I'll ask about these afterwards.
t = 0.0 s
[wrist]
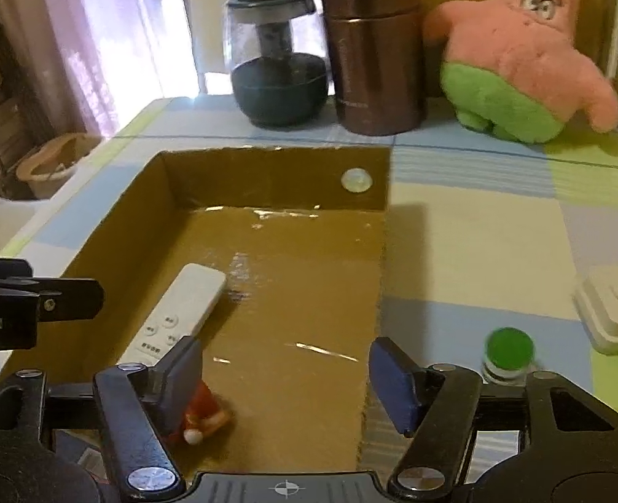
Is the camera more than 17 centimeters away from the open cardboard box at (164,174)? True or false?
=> true
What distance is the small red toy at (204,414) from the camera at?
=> 25.2 centimeters
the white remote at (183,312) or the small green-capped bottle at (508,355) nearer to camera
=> the small green-capped bottle
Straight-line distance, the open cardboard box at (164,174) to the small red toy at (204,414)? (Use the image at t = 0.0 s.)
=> 24.5 centimeters
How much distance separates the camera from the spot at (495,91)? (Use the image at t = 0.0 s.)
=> 41.8 centimeters
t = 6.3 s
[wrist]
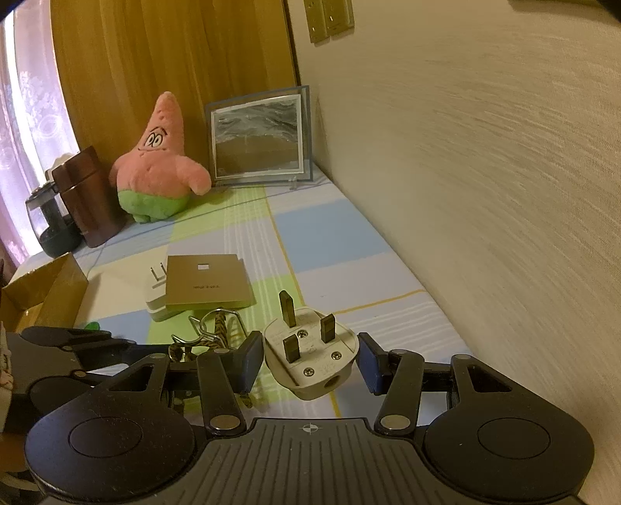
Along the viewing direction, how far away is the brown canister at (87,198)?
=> 43.8 centimeters
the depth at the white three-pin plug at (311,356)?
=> 12.9 centimeters
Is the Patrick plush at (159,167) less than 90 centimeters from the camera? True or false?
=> true
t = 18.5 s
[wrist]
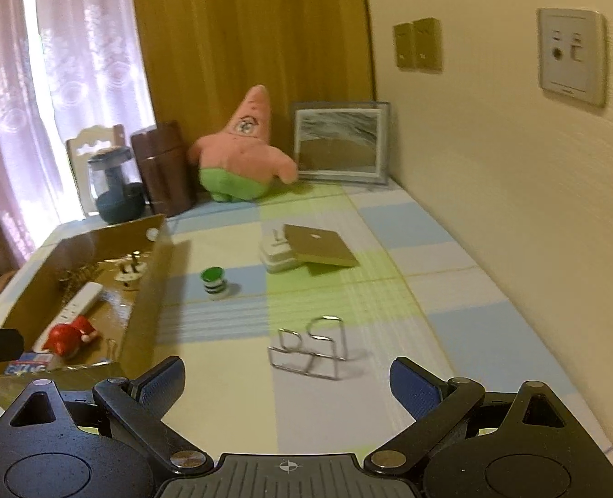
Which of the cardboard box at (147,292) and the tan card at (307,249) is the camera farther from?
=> the tan card
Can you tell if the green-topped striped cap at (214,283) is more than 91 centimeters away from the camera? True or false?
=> false
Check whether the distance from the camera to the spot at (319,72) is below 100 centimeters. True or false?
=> true
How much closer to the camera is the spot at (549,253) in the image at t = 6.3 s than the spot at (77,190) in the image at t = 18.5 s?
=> 123.0 centimeters
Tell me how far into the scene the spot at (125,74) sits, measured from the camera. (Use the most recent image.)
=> 130.1 centimeters
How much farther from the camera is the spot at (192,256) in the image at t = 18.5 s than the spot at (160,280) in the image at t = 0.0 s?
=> 16.1 centimeters
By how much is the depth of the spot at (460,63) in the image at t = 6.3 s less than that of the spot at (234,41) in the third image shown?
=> 49.9 centimeters
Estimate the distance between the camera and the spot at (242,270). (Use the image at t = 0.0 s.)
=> 36.8 centimeters
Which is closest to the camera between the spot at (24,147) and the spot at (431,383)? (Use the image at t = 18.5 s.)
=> the spot at (431,383)
